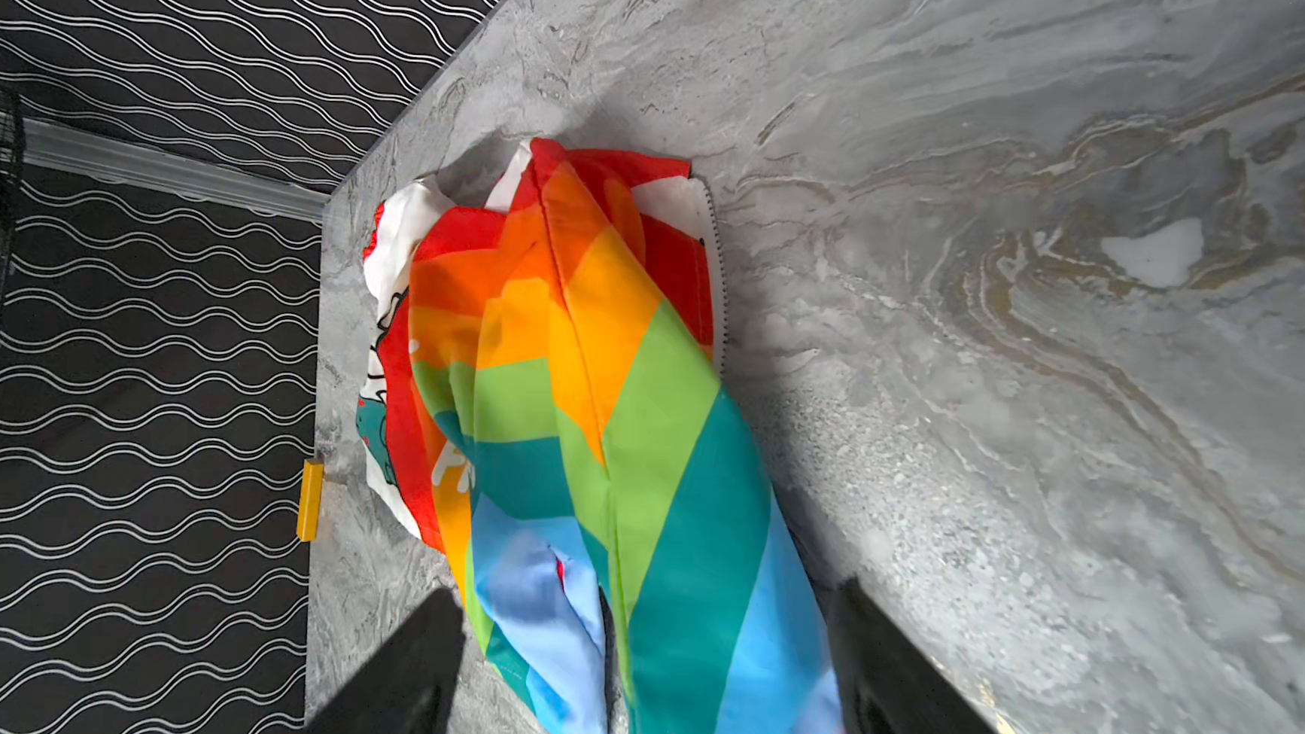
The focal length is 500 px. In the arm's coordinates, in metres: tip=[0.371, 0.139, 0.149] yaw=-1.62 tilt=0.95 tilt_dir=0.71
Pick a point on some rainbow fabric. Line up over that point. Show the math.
Rainbow fabric: pixel (603, 486)
Where the gripper would land: (885, 512)
Offset right in the picture: about -0.077 m
Offset up in the picture: about 0.011 m
Picture right, in the arm's axes = (cos(yaw), sin(yaw)) = (cos(-1.62), sin(-1.62)) = (-0.049, -0.999)
Picture up, in the arm's axes = (-sin(yaw), cos(yaw)) = (0.999, -0.049)
Move = offset right * picture right + offset up * picture up = -0.077 * (-0.049, -0.999) + 0.011 * (0.999, -0.049) = (0.015, 0.076) m
New position = tip + move = (0.371, 0.139) + (0.015, 0.076) = (0.386, 0.215) m
Length of the move = sqrt(0.015^2 + 0.076^2) = 0.077 m
Lined up before the move (within 0.02 m)? 0.077 >= 0.02, so no
